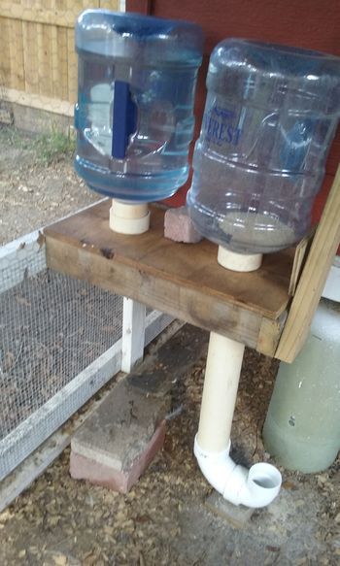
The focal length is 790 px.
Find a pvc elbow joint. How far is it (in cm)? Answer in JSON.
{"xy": [239, 479], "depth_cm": 188.0}
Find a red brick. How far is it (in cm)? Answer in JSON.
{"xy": [113, 474], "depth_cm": 194.8}
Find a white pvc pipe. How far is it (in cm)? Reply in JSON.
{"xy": [221, 422], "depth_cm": 184.6}
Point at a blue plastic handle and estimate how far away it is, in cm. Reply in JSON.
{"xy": [122, 118], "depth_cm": 152.5}
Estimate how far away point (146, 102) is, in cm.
166.8
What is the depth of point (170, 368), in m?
2.31
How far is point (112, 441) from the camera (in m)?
1.95
